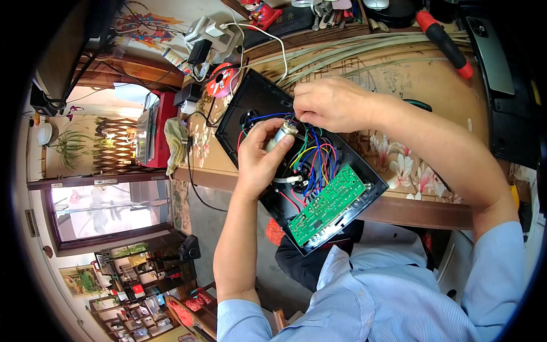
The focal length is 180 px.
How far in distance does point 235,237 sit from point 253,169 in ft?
0.394

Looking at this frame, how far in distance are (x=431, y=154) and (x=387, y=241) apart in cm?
30.6

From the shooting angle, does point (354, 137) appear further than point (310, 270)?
No

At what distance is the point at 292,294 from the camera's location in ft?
3.767

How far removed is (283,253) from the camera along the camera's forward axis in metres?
0.651

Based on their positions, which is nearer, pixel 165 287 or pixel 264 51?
pixel 264 51

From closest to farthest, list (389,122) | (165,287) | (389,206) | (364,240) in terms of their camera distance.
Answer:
1. (389,122)
2. (389,206)
3. (364,240)
4. (165,287)

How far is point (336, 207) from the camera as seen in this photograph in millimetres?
240

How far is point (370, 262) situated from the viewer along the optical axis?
331mm

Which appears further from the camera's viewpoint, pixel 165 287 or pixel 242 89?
pixel 165 287

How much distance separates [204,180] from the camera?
1.596 ft

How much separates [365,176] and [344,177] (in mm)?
39

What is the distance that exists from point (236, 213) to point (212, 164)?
242 mm

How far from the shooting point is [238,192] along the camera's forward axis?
28.2 centimetres

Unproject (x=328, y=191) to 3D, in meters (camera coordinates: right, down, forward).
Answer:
(0.066, 0.025, 0.255)

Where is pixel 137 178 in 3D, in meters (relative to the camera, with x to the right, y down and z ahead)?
(-1.460, 0.036, 1.290)

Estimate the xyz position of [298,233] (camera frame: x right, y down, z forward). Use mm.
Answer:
(24, 102, 290)

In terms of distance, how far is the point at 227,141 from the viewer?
420 millimetres

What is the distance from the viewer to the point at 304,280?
1.815 feet

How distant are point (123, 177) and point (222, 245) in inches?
77.16

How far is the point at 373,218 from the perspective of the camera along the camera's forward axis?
10.65 inches

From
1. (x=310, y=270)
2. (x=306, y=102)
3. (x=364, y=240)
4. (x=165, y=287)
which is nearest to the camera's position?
(x=306, y=102)

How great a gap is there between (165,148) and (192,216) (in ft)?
5.042
